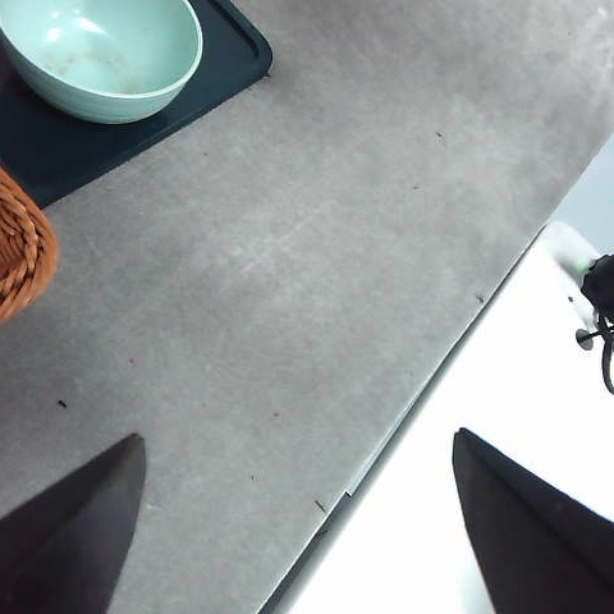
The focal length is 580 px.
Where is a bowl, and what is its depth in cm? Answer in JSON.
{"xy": [108, 60], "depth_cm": 40.5}
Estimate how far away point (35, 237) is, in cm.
27.6
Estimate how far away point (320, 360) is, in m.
0.388
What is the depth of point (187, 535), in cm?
31.4
